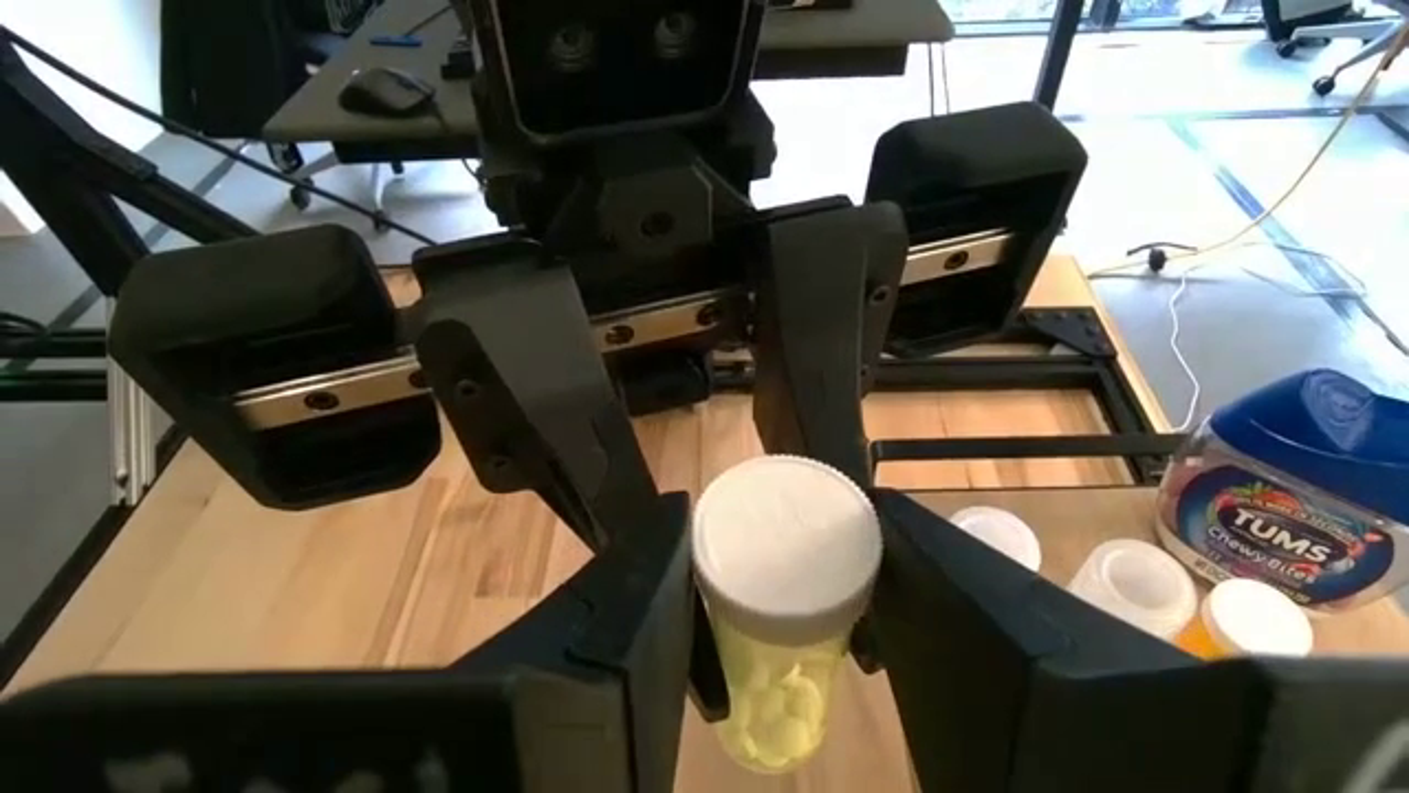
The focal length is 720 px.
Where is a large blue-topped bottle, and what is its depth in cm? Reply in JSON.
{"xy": [1284, 492], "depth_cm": 24.0}
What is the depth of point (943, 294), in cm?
17.3
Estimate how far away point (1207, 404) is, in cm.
169.1
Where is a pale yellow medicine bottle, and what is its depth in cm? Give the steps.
Location: (784, 540)
Endpoints: (710, 614), (861, 614)
Span in the image = 861 - 710 = 151 px
Physical span ~ 2.0 cm
Distance = focal length * physical span / span in the image = 720 * 2.0 / 151 = 9.5 cm
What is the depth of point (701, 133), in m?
0.153
